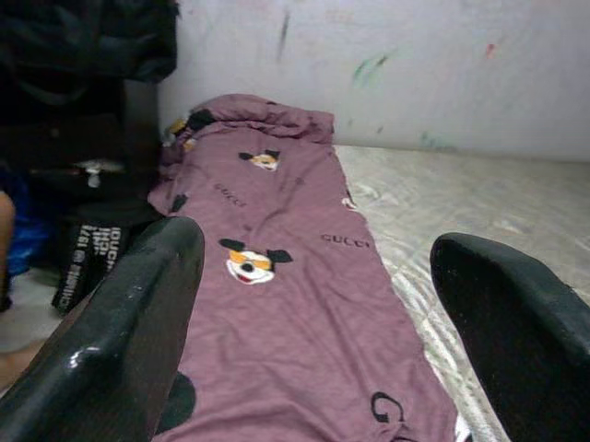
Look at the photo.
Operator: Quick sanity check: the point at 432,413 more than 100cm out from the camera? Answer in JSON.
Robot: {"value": false}
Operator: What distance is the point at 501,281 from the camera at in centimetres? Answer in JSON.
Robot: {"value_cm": 7.2}
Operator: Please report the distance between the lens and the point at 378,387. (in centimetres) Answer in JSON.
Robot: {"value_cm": 49.7}
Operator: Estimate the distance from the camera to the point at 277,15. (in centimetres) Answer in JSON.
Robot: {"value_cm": 116.3}
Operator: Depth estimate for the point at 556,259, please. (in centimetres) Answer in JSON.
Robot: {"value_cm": 87.9}
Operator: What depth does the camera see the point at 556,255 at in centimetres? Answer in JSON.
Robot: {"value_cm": 89.2}
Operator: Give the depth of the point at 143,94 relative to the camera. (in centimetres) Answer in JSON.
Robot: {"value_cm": 101.1}
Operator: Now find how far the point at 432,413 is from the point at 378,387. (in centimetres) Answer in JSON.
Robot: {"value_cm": 7.2}
